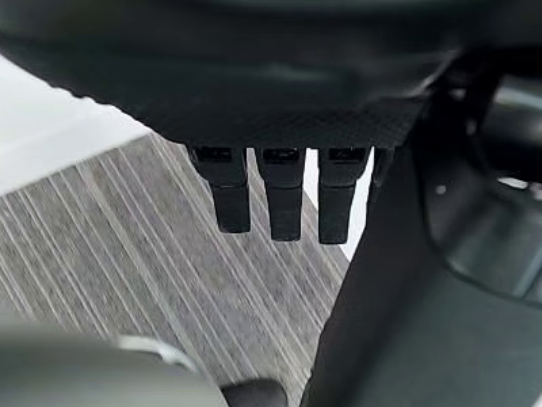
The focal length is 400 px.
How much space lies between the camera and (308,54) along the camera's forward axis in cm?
5.1

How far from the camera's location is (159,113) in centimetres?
7.2

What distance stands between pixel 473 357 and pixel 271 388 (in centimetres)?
57.2

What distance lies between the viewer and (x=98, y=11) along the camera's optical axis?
0.167ft

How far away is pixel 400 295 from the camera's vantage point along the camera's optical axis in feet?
0.164

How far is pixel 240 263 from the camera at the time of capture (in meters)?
0.635

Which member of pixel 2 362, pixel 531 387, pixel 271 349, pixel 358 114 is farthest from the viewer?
pixel 271 349

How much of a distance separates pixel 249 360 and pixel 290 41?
59.5 cm

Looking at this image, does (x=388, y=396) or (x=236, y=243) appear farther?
(x=236, y=243)

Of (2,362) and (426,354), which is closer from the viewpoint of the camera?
(426,354)

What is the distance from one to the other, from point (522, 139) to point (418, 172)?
0.013 meters

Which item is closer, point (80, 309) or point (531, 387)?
point (531, 387)

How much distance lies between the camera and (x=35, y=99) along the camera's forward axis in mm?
512

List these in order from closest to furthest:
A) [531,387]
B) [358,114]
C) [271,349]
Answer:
[531,387] → [358,114] → [271,349]

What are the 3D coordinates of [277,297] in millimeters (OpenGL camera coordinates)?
(11, -146, -621)

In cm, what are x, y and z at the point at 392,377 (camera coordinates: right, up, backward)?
(1.7, -2.4, -5.3)

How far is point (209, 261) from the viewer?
2.077 ft

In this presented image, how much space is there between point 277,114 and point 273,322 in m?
0.571

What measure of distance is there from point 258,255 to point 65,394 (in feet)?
1.693

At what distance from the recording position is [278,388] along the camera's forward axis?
568 mm

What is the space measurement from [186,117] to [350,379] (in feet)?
0.168

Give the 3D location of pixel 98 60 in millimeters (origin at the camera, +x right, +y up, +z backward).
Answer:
(-21, 18, -57)

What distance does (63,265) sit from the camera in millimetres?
615
